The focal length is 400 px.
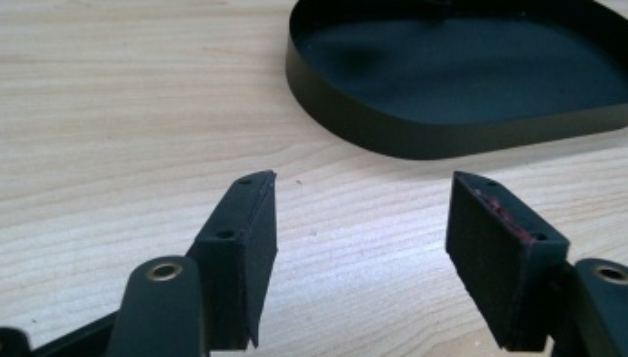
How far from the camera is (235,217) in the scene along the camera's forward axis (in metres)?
0.081

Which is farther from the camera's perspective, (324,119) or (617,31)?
(617,31)

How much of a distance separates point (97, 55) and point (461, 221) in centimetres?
24.0

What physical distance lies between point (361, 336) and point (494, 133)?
0.139 metres

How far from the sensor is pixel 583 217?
0.220m

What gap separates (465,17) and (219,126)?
0.809ft

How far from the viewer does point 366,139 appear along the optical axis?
0.221m

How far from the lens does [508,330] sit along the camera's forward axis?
75 millimetres

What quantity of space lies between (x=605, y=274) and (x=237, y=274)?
0.210 ft

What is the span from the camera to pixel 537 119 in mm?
226

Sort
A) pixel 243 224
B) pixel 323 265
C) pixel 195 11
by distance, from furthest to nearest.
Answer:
pixel 195 11 > pixel 323 265 > pixel 243 224

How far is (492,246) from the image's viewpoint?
3.16 inches

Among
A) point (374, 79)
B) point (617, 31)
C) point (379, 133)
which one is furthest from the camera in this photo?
point (617, 31)

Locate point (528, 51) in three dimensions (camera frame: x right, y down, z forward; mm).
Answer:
(179, -105, 322)

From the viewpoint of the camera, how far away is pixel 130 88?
23.0 centimetres

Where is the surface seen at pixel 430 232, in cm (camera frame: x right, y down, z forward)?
(5.9, 2.7, 19.8)

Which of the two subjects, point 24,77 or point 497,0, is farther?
point 497,0

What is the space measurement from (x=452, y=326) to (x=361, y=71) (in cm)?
17.2

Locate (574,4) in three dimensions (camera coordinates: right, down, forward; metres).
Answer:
(0.229, -0.153, 0.339)

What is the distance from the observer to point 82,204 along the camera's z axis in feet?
0.591

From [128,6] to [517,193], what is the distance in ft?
0.935

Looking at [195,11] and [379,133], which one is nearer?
[379,133]

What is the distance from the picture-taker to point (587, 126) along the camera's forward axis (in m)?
0.254
